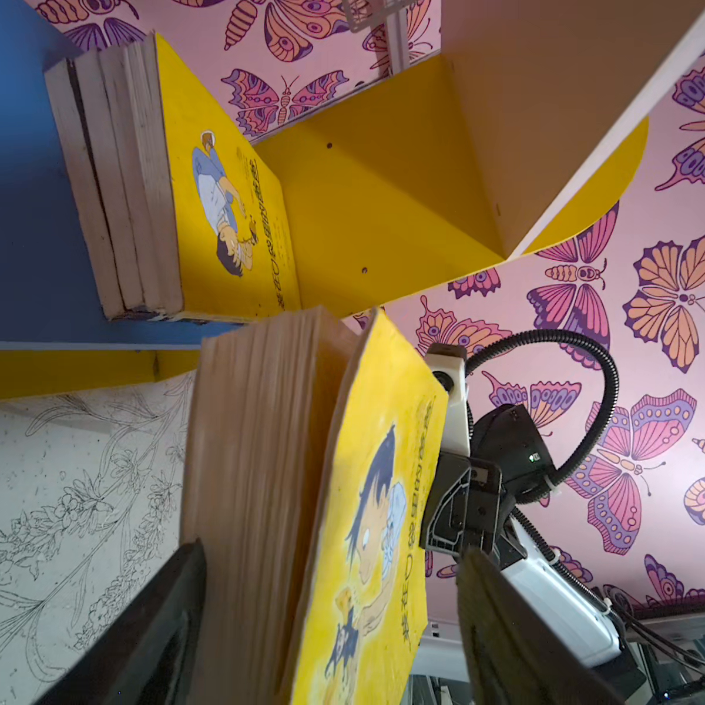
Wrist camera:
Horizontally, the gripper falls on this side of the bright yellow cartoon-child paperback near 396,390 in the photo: left
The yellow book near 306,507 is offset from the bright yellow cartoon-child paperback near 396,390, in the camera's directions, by 1.0 inches left, 0.8 inches down and 1.2 inches back.
